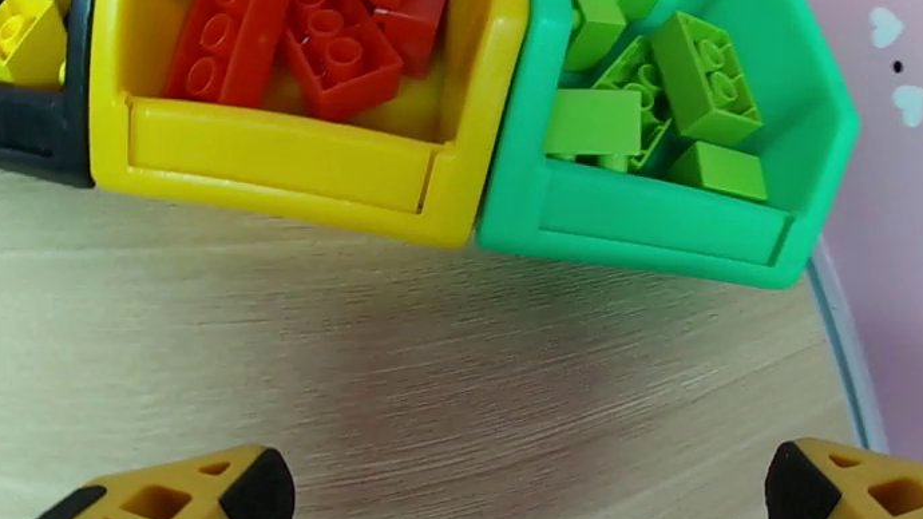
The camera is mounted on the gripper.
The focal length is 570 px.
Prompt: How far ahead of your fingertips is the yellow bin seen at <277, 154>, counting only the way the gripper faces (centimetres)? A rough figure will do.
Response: 7 centimetres.

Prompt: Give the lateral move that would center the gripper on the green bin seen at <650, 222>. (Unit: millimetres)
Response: 37 millimetres right.

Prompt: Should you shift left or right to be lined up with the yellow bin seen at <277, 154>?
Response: Left.

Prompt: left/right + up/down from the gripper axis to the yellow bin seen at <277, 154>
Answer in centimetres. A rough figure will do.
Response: 7 centimetres left and 3 centimetres up.

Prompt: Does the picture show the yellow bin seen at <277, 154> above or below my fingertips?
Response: Above.

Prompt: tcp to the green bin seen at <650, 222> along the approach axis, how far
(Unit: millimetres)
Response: 89 millimetres.

